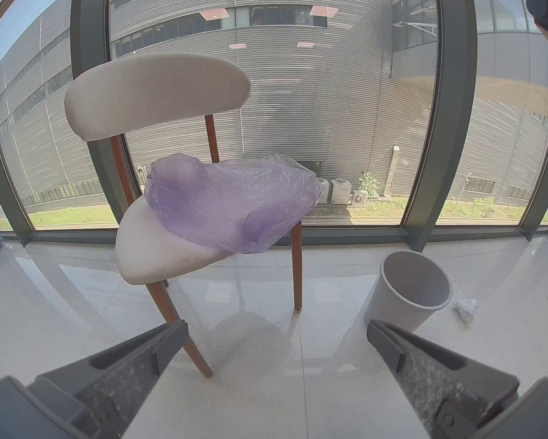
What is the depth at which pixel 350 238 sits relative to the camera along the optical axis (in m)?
0.916

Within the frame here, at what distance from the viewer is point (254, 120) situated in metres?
0.740

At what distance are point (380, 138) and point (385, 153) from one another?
0.072m

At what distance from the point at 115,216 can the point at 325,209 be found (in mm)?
1019

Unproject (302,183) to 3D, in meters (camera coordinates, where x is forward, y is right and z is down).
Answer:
(0.322, 0.048, -0.061)

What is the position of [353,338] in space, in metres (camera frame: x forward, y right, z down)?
(0.533, 0.259, 0.379)

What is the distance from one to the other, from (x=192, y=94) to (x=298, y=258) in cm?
55.0

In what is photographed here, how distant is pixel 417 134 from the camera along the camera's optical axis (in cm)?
72.8

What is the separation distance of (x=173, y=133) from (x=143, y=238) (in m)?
0.663

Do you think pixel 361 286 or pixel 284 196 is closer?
pixel 284 196

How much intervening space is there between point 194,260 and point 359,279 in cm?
71.0

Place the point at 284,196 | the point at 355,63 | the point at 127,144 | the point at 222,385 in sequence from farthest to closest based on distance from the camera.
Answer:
the point at 127,144
the point at 355,63
the point at 222,385
the point at 284,196

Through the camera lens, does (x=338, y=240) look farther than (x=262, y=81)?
Yes

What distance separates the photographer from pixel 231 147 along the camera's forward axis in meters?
0.798

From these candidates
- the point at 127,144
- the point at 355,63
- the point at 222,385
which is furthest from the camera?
the point at 127,144

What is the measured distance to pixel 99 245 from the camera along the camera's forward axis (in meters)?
0.918

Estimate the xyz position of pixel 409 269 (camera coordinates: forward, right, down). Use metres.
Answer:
(0.547, 0.446, 0.157)

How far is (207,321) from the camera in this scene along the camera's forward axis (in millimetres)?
588

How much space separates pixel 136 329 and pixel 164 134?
0.789m

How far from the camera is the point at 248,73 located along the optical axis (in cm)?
63.9

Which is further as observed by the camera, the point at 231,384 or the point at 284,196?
the point at 231,384

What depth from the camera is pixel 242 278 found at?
2.488ft

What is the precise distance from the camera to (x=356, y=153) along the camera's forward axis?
80.1 centimetres
